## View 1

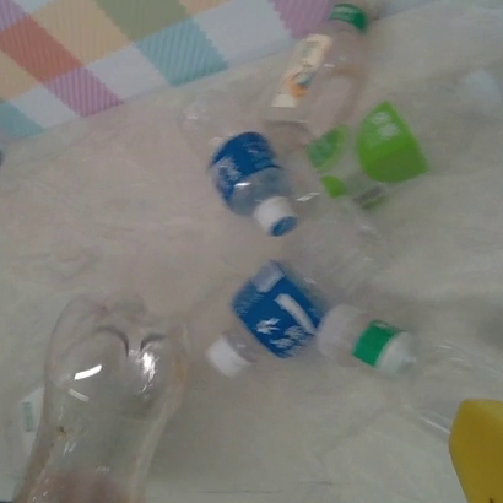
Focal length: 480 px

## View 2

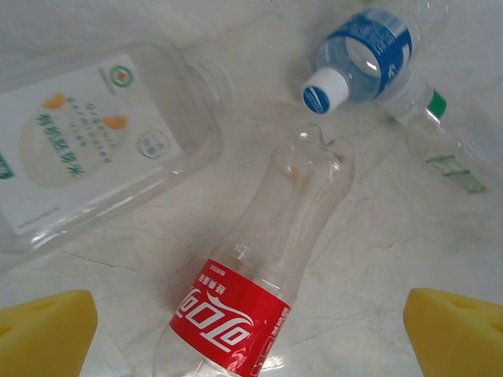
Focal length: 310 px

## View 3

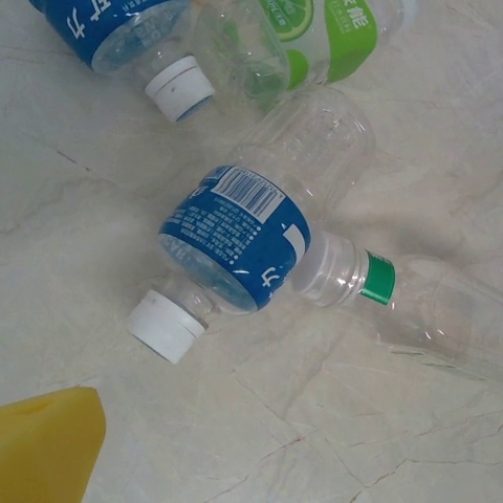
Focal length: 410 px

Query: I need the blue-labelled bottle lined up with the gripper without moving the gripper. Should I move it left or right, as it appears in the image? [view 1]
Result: left
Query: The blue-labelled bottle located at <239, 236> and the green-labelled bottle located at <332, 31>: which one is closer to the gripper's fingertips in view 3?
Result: the blue-labelled bottle
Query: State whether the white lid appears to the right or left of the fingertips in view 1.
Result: right
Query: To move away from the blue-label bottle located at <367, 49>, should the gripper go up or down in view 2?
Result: down
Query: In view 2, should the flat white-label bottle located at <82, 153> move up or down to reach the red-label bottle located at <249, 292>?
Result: down
